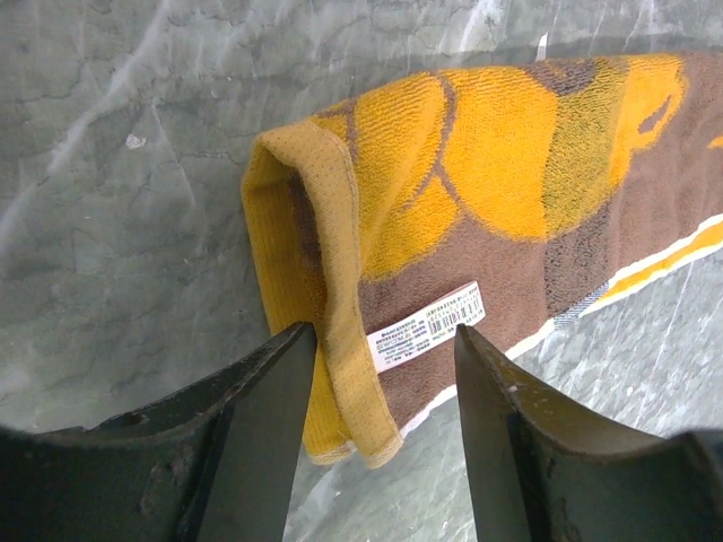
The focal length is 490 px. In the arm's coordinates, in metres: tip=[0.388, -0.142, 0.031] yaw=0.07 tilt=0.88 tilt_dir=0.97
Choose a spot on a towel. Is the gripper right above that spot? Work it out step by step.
Towel: at (519, 186)
Spot straight below the gripper: (364, 321)
Gap right in the picture: about 0.077 m
Gap up in the picture: about 0.040 m
Picture right, in the arm's axes = (cos(yaw), sin(yaw)) = (cos(0.07), sin(0.07)) = (0.998, 0.070)
Picture up, in the arm's axes = (-sin(yaw), cos(yaw)) = (-0.070, 0.998)
Move = gap right * picture right + gap up * picture up = 0.077 * (0.998, 0.070) + 0.040 * (-0.070, 0.998) = (0.074, 0.045) m
Goal = tip + move = (0.388, -0.142) + (0.074, 0.045) = (0.462, -0.097) m
Distance to move = sqrt(0.074^2 + 0.045^2) = 0.087 m
Lined up (within 0.02 m)? 0.087 >= 0.02, so no
